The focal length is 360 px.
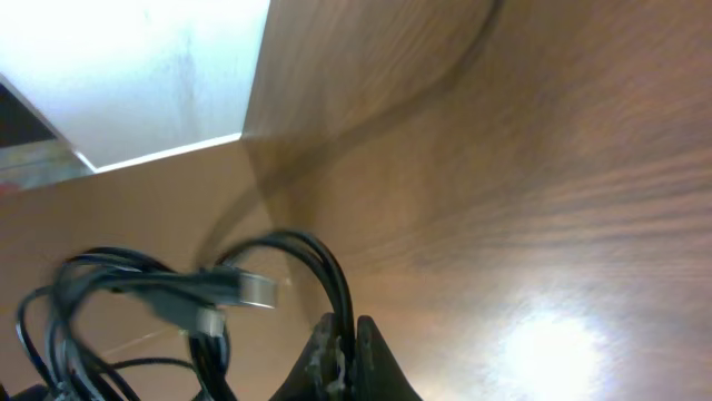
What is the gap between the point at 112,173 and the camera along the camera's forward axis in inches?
34.44

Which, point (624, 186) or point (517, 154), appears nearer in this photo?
point (624, 186)

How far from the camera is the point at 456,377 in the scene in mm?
390

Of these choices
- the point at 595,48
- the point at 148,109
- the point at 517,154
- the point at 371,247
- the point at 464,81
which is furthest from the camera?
the point at 148,109

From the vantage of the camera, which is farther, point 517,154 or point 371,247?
point 371,247

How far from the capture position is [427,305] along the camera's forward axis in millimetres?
400

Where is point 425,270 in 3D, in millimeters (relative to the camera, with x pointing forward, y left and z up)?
(380, -76, -73)

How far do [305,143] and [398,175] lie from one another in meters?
0.251

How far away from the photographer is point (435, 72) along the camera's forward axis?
284mm

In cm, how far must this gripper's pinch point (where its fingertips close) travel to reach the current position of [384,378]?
3.4

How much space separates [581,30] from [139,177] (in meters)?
0.958

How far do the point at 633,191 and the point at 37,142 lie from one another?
1.126 meters

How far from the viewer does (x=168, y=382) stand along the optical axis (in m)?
0.813

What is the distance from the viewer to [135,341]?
810 millimetres

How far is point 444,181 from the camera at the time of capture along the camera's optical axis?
31.4 centimetres

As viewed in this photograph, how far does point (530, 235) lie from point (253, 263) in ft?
2.595

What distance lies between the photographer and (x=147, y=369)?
805 millimetres

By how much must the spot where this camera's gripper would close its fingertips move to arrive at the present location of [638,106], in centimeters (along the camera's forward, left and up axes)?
(7.8, -13.8, 8.0)

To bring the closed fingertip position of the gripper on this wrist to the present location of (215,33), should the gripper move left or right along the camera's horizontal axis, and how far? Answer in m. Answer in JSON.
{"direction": "left", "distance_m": 0.216}

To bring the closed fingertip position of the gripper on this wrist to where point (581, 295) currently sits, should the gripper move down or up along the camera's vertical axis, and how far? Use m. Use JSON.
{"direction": "down", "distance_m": 0.026}

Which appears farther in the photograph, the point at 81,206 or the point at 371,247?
the point at 81,206

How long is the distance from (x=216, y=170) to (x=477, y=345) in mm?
808

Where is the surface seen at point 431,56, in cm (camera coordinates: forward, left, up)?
(28.4, -6.2, 11.3)

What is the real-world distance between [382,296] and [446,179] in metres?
0.244

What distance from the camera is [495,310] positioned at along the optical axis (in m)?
0.304

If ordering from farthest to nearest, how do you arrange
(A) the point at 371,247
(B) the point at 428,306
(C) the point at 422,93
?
(A) the point at 371,247
(B) the point at 428,306
(C) the point at 422,93

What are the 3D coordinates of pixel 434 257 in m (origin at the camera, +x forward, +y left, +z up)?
(0.359, -0.081, -0.057)
